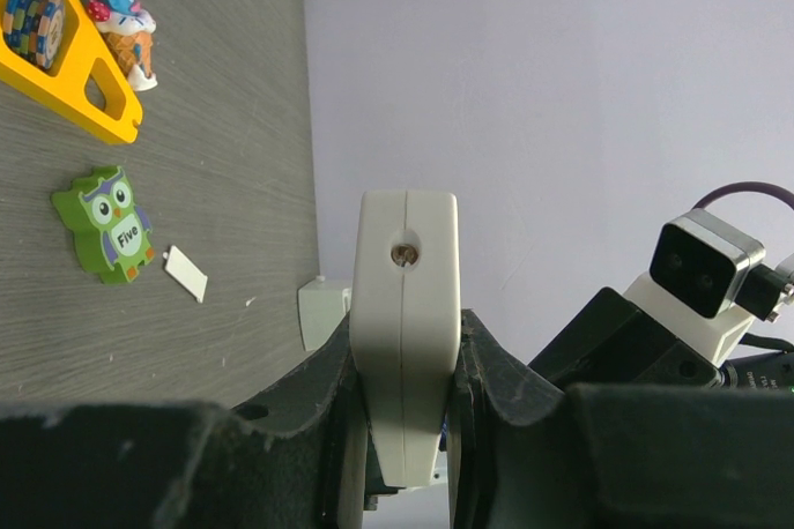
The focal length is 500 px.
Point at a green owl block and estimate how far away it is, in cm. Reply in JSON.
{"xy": [102, 216], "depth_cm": 31.1}
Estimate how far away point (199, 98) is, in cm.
47.7
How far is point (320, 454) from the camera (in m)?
0.061
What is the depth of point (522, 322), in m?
0.850
